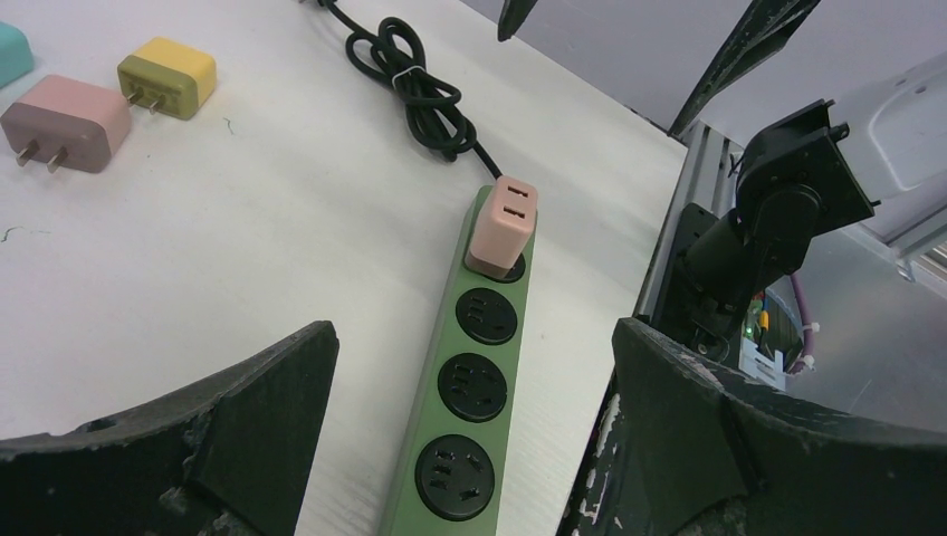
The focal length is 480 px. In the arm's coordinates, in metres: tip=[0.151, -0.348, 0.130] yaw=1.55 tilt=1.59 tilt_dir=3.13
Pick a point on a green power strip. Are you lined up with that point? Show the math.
Green power strip: at (448, 474)
Where the gripper would land if it went straight down: (401, 446)
Error right in the picture ≈ 0.020 m
Error up in the picture ≈ -0.013 m
Picture right, in the arm's axes = (cos(yaw), sin(yaw)) = (cos(1.55), sin(1.55)) = (0.021, 1.000)
Picture up, in the arm's axes = (-sin(yaw), cos(yaw)) = (-1.000, 0.021)
Move = error right · picture right + error up · picture up = 0.020 · (0.021, 1.000) + (-0.013) · (-1.000, 0.021) = (0.013, 0.020) m
Goal = tip + move = (0.151, -0.348) + (0.013, 0.020) = (0.164, -0.328) m
Distance to move = √(0.013² + 0.020²) = 0.024 m
Lined up (within 0.02 m)? 0.024 ≥ 0.02, so no
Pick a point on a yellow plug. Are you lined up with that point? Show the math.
Yellow plug: at (169, 72)
Where the gripper would land if it went straight down: (401, 446)
Error right in the picture ≈ -0.172 m
Error up in the picture ≈ 0.207 m
Picture right, in the arm's axes = (cos(yaw), sin(yaw)) = (cos(1.55), sin(1.55)) = (0.021, 1.000)
Picture up, in the arm's axes = (-sin(yaw), cos(yaw)) = (-1.000, 0.021)
Move = error right · picture right + error up · picture up = -0.172 · (0.021, 1.000) + 0.207 · (-1.000, 0.021) = (-0.211, -0.168) m
Goal = tip + move = (0.151, -0.348) + (-0.211, -0.168) = (-0.060, -0.516) m
Distance to move = √((-0.211)² + (-0.168)²) = 0.270 m
Lined up (within 0.02 m)? 0.270 ≥ 0.02, so no
